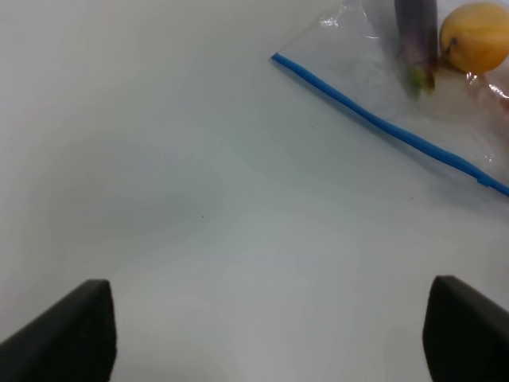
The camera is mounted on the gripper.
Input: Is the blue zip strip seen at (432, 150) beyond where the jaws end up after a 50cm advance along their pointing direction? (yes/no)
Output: No
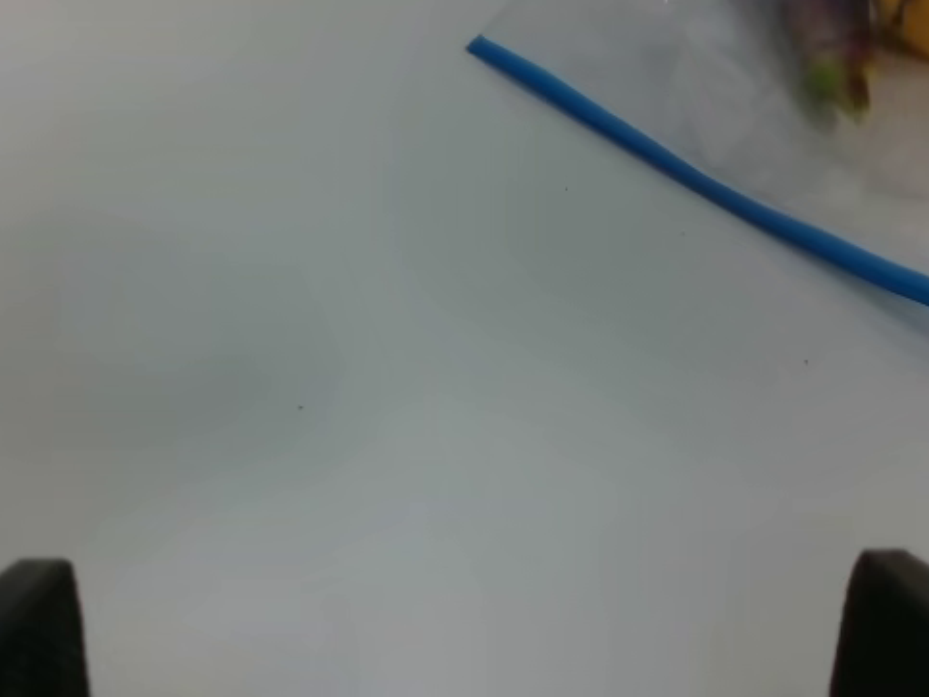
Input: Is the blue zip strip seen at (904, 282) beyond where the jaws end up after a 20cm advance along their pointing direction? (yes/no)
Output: Yes
